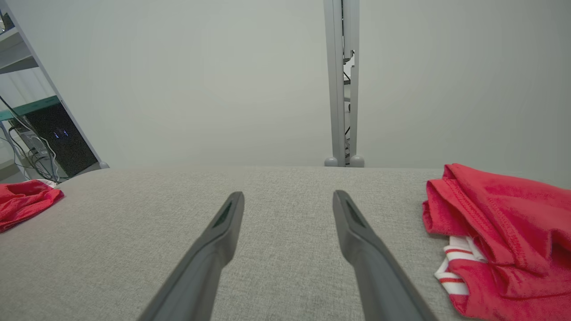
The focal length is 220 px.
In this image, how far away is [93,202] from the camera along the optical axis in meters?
0.349

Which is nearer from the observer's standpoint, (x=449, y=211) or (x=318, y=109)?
(x=449, y=211)

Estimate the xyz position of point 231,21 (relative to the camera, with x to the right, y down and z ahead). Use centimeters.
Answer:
(-12.6, -36.8, 50.8)

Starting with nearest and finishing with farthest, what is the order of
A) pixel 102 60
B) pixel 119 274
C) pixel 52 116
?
pixel 119 274 → pixel 102 60 → pixel 52 116

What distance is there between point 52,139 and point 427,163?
2062 mm

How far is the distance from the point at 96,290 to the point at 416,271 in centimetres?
27.6

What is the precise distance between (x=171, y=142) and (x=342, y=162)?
58.2 cm

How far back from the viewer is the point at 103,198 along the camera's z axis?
0.354 metres

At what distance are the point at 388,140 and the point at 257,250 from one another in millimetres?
491

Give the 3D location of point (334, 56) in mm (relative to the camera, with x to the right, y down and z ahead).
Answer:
(112, -275, 493)

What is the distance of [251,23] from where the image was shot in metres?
0.501

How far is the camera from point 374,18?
0.438 meters

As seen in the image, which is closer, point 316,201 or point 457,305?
point 457,305

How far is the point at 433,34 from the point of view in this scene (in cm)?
42.2

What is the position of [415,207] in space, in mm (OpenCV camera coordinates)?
(135, 31, 226)

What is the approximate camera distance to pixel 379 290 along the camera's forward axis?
62 millimetres

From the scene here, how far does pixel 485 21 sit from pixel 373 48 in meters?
0.200

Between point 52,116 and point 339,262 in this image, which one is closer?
point 339,262

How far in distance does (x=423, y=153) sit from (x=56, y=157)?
2.091 metres

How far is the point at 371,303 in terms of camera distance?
64 mm

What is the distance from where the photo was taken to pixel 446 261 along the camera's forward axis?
16.5cm

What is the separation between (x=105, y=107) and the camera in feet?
2.481

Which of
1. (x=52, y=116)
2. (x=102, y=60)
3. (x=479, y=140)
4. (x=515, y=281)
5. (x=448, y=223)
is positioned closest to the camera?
(x=515, y=281)
